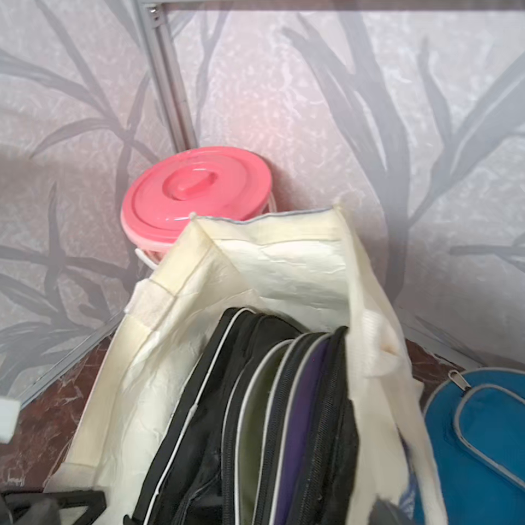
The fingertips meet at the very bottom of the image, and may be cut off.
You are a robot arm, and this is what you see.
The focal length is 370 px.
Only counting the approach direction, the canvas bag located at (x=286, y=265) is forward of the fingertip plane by 22.9 cm.
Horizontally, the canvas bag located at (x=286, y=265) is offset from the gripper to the right.
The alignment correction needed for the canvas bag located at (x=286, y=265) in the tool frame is 6.0 cm right and 2.1 cm down.
